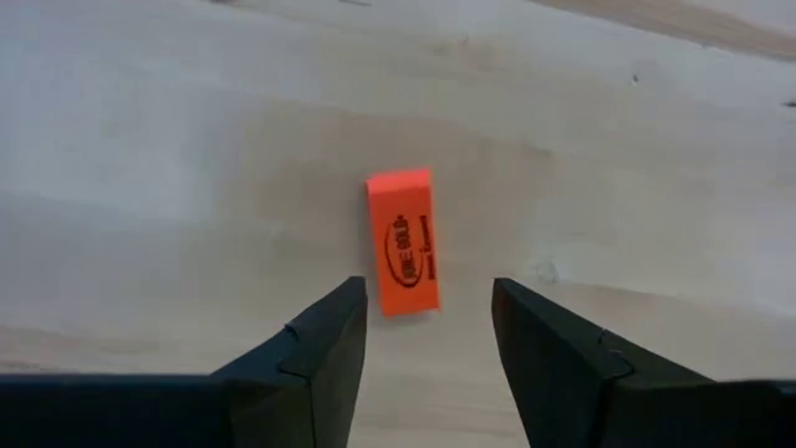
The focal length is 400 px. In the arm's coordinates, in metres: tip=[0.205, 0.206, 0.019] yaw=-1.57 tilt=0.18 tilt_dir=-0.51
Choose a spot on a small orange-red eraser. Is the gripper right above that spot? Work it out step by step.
Small orange-red eraser: pixel (403, 243)
Going straight down, the gripper lands at: (423, 266)
Gap right in the picture: about -0.007 m
Gap up in the picture: about 0.008 m
Picture right, in the arm's axes = (cos(yaw), sin(yaw)) = (cos(-1.57), sin(-1.57)) = (0.001, -1.000)
Picture up, in the arm's axes = (-sin(yaw), cos(yaw)) = (1.000, 0.001)
Move = gap right * picture right + gap up * picture up = -0.007 * (0.001, -1.000) + 0.008 * (1.000, 0.001) = (0.008, 0.007) m
New position = tip + move = (0.205, 0.206) + (0.008, 0.007) = (0.213, 0.213) m
Length of the move = sqrt(0.008^2 + 0.007^2) = 0.011 m
Lined up (within 0.02 m)? 0.011 < 0.02, so yes
